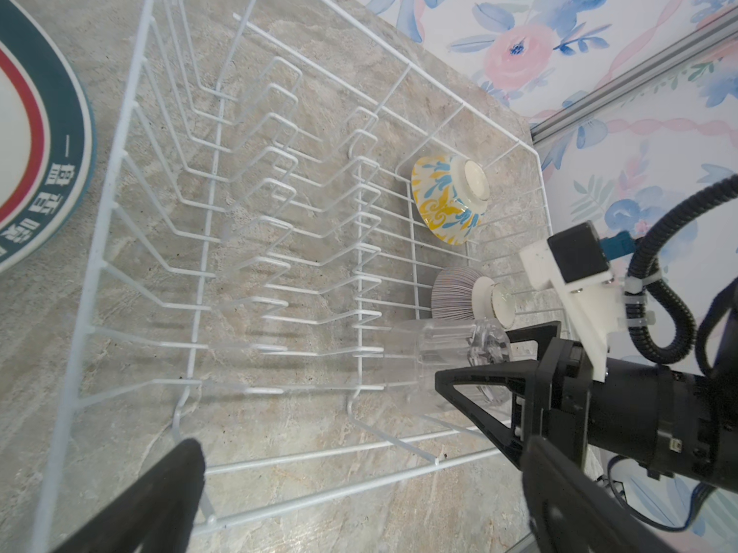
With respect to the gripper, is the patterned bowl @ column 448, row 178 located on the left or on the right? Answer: Right.
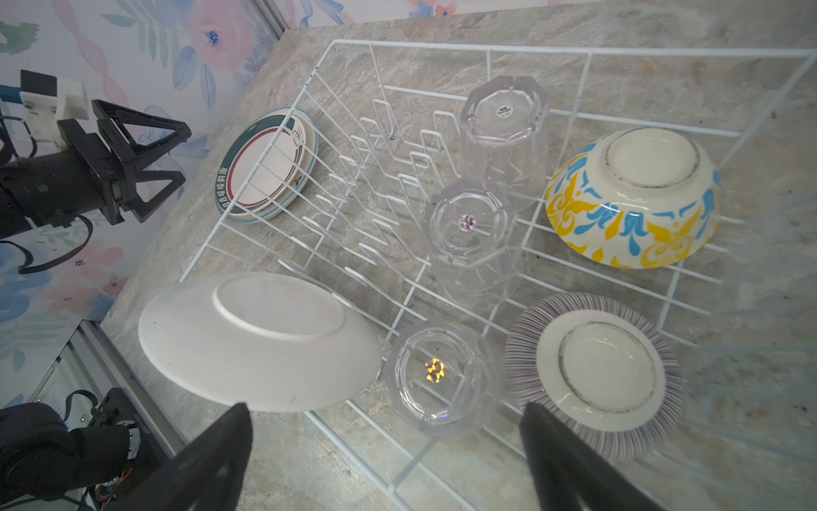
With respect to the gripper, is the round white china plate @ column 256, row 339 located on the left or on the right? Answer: Left.
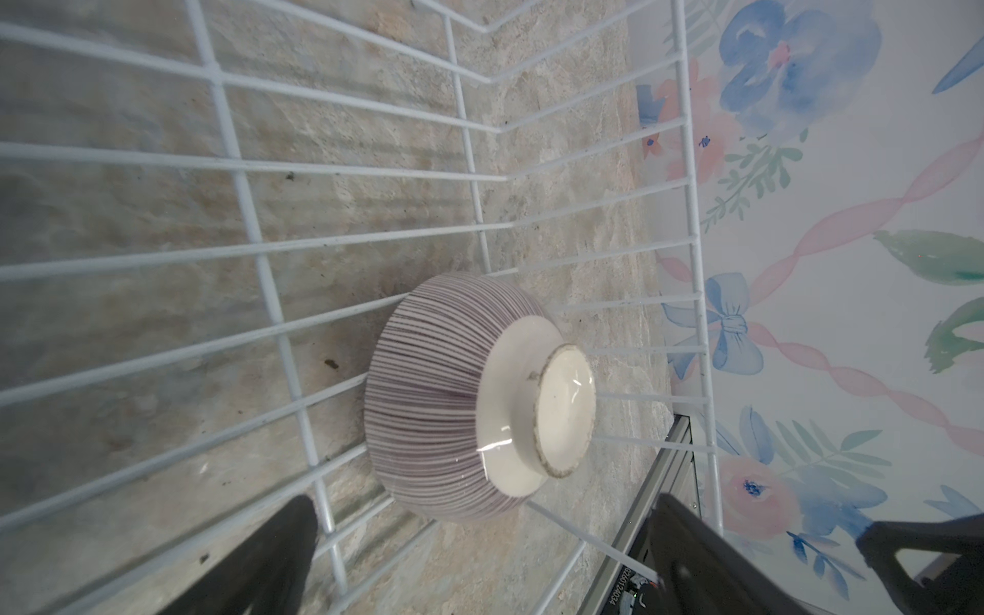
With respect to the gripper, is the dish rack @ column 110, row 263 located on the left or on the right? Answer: Left.
